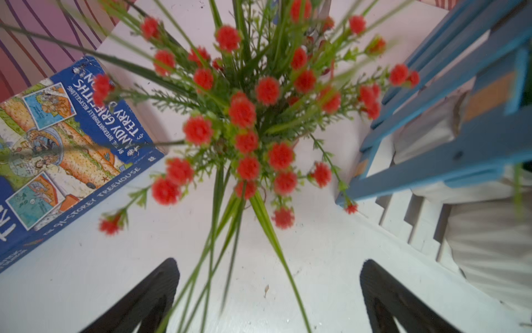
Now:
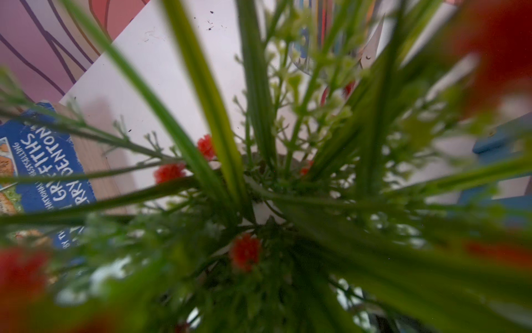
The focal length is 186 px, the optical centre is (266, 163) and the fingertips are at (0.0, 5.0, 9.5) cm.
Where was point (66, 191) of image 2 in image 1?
[114, 117]
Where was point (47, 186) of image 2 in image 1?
[99, 115]
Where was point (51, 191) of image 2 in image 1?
[102, 118]
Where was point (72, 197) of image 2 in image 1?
[120, 121]
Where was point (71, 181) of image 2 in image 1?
[117, 110]
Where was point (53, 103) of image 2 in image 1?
[95, 57]
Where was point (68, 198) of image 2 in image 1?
[116, 122]
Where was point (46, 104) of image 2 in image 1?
[90, 57]
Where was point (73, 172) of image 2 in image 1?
[117, 104]
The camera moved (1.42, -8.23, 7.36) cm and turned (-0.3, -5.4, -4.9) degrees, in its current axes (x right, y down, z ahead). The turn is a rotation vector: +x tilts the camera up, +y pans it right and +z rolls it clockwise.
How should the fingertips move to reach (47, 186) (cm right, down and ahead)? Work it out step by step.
Same point in image 1: (99, 115)
Lens distortion: small
Corrected for the turn = (99, 115) rotated by (0.3, 5.4, 4.9) degrees = (132, 105)
Shift in x = 132 - 47 = 85 px
Pixels from centre = 132 - 266 = -134 px
Depth = (focal length × move right - pixels from centre × move ahead) / shift = (186 × 1.42 - (-134) × 7.36) / 85 = (264.12 - (-986.24)) / 85 = 1250.36 / 85 = 14.7 cm
Right of the camera = (x - centre x) × depth / focal length = (47 - 266) × 14.7 / 186 = -17.3 cm
Down from the camera = (y - centre y) × depth / focal length = (186 - 163) × 14.7 / 186 = 1.8 cm
From the fingertips = (right, down, depth) - fingertips = (-17.3, 1.8, 14.7) - (0.0, 5.0, 9.5) = (-17.3, -3.2, 5.2) cm
Between the fingers? no
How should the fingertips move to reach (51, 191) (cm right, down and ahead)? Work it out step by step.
Same point in image 1: (102, 118)
Lens distortion: small
Corrected for the turn = (102, 118) rotated by (0.3, 5.4, 4.9) degrees = (135, 108)
Shift in x = 135 - 51 = 84 px
Pixels from centre = 135 - 266 = -131 px
Depth = (focal length × move right - pixels from centre × move ahead) / shift = (186 × 1.42 - (-131) × 7.36) / 84 = (264.12 - (-964.16)) / 84 = 1228.28 / 84 = 14.6 cm
Right of the camera ≈ -17.0 cm
Down from the camera ≈ 2.0 cm
From the fingertips = (right, down, depth) - fingertips = (-17.0, 2.0, 14.6) - (0.0, 5.0, 9.5) = (-17.0, -3.0, 5.1) cm
Between the fingers? no
